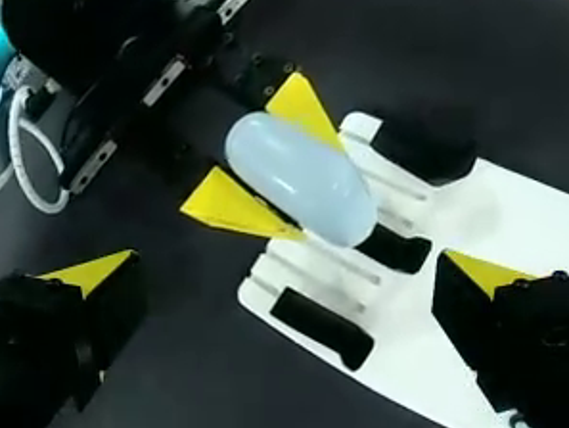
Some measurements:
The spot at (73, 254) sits 34.5cm from the camera.
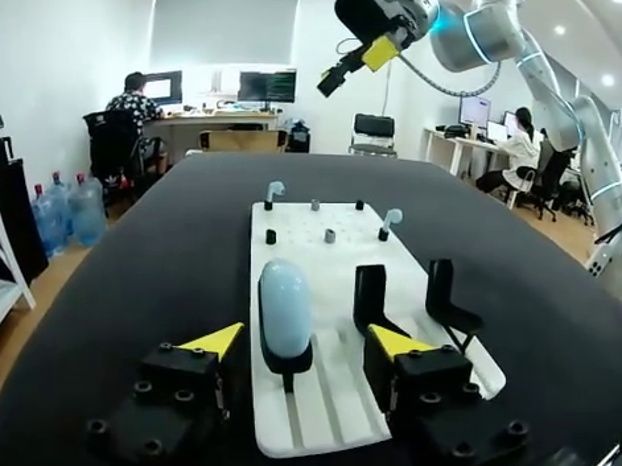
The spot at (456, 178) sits 62.3cm from the camera.
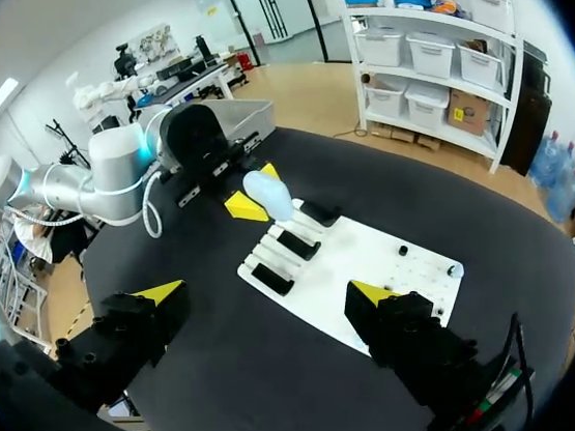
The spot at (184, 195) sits 23.6cm from the camera.
